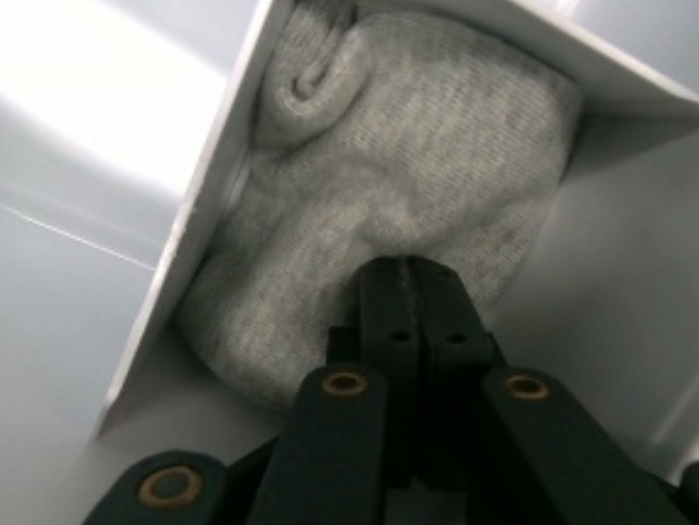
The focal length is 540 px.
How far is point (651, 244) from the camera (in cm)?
7.6
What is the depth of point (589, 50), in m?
0.073
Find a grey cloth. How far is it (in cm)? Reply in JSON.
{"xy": [413, 136], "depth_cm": 8.7}
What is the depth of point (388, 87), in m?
0.087
